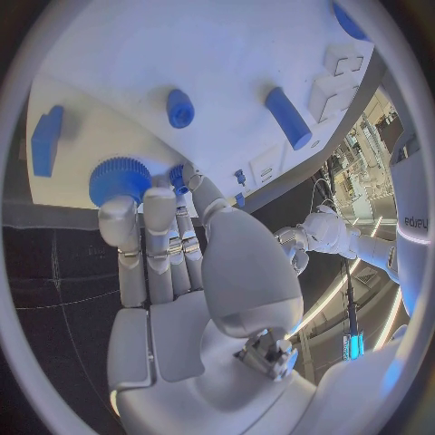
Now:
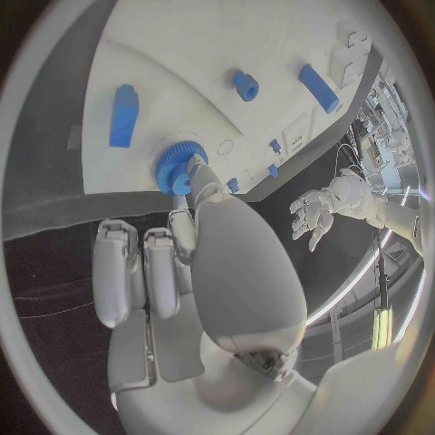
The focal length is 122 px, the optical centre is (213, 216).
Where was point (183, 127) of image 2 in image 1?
[120, 148]
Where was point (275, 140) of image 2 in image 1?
[240, 171]
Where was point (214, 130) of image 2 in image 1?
[159, 153]
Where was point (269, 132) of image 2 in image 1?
[231, 162]
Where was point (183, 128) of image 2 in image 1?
[120, 149]
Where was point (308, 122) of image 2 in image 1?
[280, 155]
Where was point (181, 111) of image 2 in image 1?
[116, 130]
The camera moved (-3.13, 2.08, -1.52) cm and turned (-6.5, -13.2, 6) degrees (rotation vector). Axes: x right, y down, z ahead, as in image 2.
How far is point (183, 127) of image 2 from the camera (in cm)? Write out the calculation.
Same point in image 1: (120, 148)
Lens distortion: too large to triangulate
Estimated depth ≈ 9.8 cm
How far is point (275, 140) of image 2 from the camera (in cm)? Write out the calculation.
Same point in image 1: (240, 171)
Lens distortion: too large to triangulate
Estimated depth ≈ 17.9 cm
